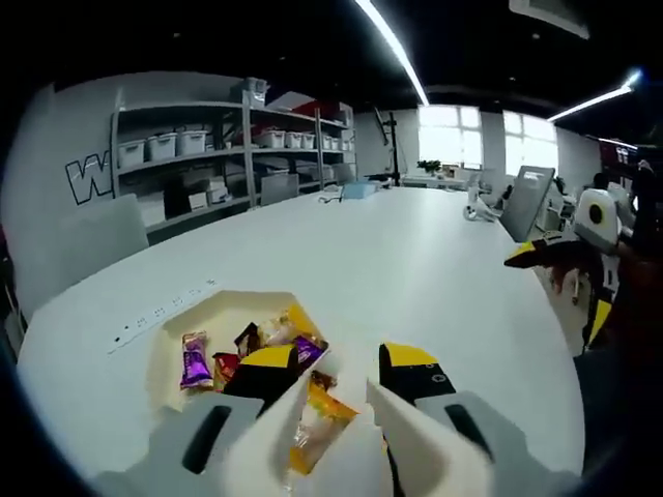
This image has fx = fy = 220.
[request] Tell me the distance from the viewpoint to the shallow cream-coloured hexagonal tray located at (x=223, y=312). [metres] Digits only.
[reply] 0.27
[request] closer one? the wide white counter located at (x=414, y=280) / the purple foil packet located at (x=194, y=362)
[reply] purple foil packet
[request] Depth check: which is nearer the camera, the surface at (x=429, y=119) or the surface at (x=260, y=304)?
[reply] surface at (x=260, y=304)
